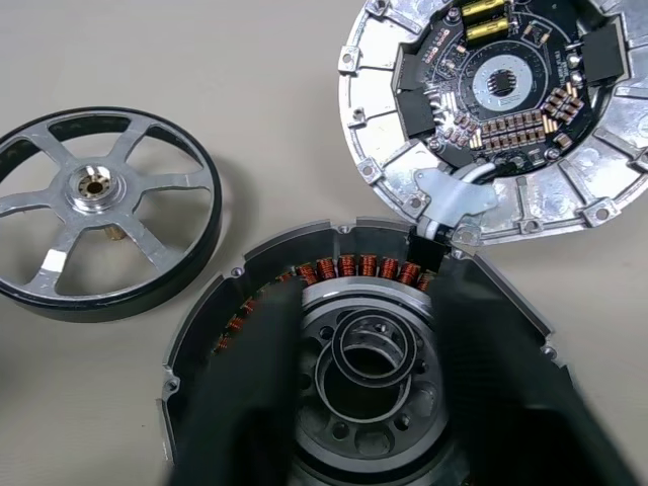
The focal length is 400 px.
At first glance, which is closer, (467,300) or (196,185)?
(467,300)

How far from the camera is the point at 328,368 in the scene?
0.09 meters

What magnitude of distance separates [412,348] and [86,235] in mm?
132

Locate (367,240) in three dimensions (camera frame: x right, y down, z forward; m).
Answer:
(0.015, -0.001, 0.123)

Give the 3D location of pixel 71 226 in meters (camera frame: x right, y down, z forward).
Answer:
(-0.081, -0.006, 0.130)

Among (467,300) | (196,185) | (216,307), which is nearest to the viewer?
(467,300)

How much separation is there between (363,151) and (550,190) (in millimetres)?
53

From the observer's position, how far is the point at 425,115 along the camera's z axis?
120 mm

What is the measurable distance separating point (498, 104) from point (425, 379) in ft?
0.26

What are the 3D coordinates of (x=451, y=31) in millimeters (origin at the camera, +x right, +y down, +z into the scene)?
(39, -63, 117)

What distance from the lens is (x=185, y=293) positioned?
14.0cm

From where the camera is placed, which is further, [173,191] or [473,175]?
[173,191]

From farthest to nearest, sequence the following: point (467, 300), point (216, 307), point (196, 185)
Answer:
point (196, 185)
point (216, 307)
point (467, 300)

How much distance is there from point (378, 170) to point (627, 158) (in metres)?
0.07

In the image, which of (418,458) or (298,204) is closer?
(418,458)

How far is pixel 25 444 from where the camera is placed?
11.4 centimetres

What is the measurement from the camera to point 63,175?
137 mm

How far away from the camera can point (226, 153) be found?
184 millimetres

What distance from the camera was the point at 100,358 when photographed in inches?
5.07

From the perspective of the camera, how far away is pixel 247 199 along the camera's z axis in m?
0.16

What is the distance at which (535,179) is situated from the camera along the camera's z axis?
11.0cm

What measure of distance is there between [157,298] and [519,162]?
12.0cm

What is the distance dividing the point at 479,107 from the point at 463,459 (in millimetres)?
92
